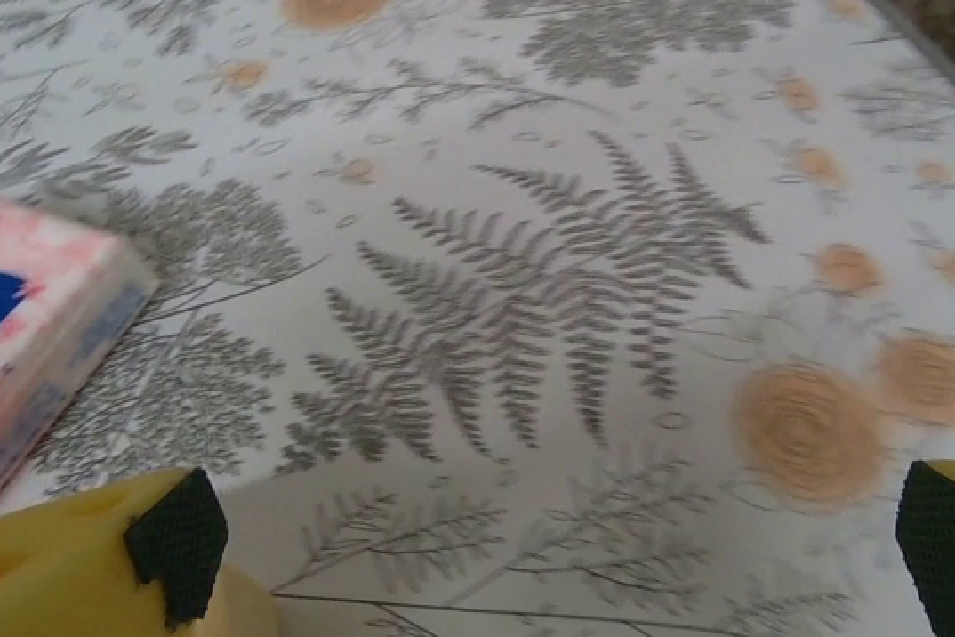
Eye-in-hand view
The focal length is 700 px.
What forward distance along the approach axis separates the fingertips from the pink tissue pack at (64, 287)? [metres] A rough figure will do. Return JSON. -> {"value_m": 0.08}
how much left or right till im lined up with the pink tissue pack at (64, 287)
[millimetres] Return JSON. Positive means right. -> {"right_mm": -122}
